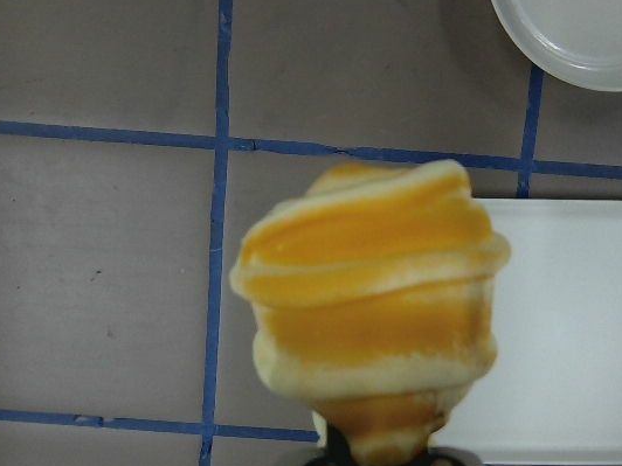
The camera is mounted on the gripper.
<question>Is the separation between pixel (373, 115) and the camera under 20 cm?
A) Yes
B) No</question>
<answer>B</answer>
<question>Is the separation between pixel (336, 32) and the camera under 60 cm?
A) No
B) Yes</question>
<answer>B</answer>
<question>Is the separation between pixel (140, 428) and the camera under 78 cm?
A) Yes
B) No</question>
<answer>A</answer>
